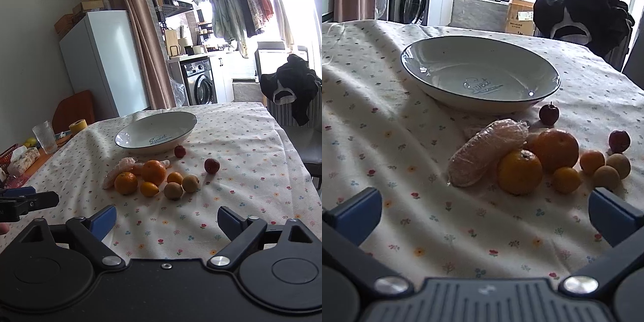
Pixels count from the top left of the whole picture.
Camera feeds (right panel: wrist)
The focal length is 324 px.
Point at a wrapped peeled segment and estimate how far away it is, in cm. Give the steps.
Position in the image: (485, 150)
Opposite edges: (449, 179), (523, 122)
Apparent size = sqrt((523 - 449)**2 + (179 - 122)**2) = 93 px
Real size ~ 8.1 cm
Distance from the camera = focal length * real size / apparent size = 324 * 8.1 / 93 = 28.2 cm
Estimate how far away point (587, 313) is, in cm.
5.0
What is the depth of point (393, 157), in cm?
28.4
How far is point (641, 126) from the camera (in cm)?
41.0
